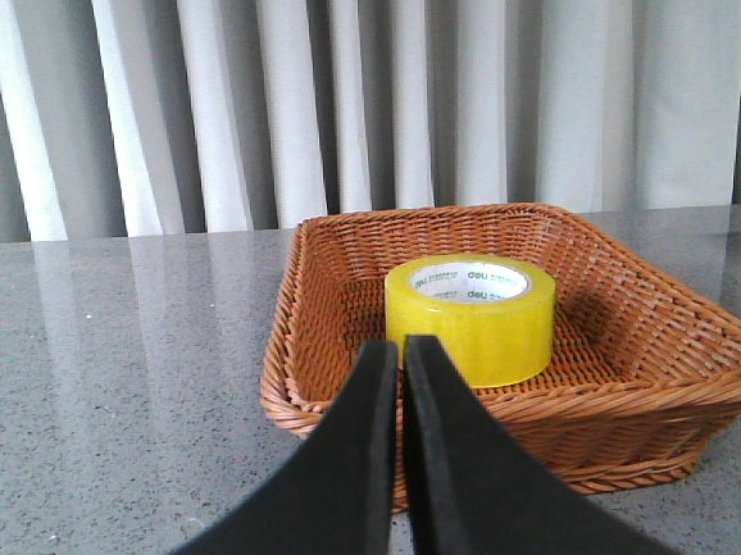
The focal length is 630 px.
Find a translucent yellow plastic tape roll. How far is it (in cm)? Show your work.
Pixel: (489, 306)
Edge pixels: (386, 320), (553, 320)
Size in the image = 553 - 386 = 167 px
Real size ≈ 10.4 cm
Depth = focal length * real size / size in the image = 630 * 10.4 / 167 = 39.2 cm
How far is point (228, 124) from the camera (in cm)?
71.6
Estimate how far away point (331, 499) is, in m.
0.067
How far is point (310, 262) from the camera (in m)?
0.486
